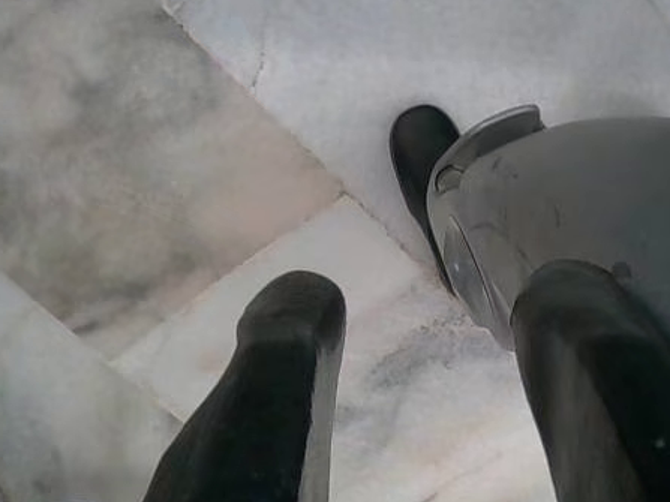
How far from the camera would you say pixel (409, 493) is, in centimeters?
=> 63.5cm
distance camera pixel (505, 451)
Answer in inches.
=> 24.3in
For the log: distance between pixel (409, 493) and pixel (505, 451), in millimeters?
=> 113mm
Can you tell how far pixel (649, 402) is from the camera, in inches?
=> 2.4in
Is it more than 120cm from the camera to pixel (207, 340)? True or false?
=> false
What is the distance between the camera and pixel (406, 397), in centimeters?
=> 61.4cm
